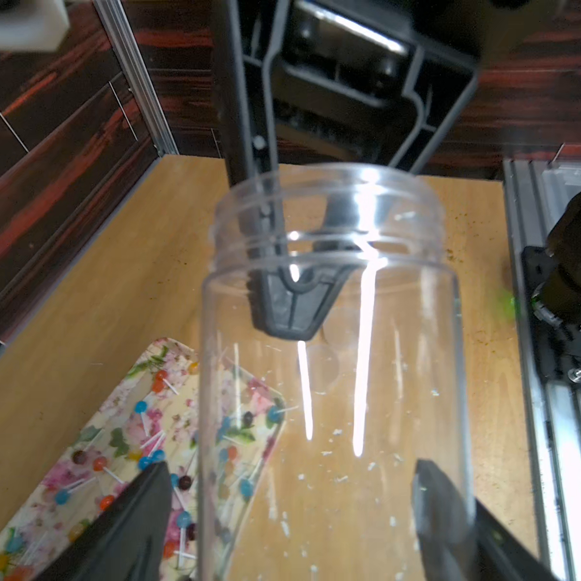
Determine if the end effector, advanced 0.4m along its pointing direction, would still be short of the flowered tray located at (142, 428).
no
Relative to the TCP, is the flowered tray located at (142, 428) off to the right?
no
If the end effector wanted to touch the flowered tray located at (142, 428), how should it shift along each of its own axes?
left by 0.174m, down by 0.222m, forward by 0.217m
